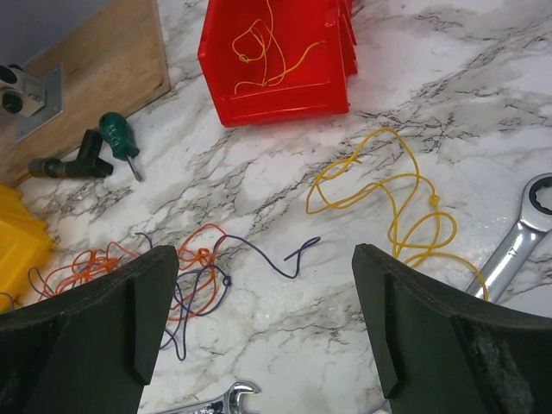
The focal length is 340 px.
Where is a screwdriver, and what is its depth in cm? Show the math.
Pixel: (116, 131)
Opposite edges: (106, 113), (142, 178)
Span in the image = √((142 - 106)² + (178 - 113)²) = 74 px
True span ≈ 8.7 cm
Distance = focal length × true span / span in the image = 340 × 8.7 / 74 = 40.0 cm
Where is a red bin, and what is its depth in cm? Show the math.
Pixel: (311, 90)
Opposite edges: (200, 63), (356, 63)
Span in the image = 356 - 200 = 156 px
True span ≈ 13.3 cm
Distance = focal length × true span / span in the image = 340 × 13.3 / 156 = 29.0 cm
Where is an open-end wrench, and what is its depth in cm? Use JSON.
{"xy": [533, 224], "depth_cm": 21.4}
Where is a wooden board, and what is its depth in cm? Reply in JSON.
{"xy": [112, 58], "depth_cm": 45.7}
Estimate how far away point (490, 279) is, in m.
0.218
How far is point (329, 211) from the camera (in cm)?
28.2
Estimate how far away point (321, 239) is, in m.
0.277
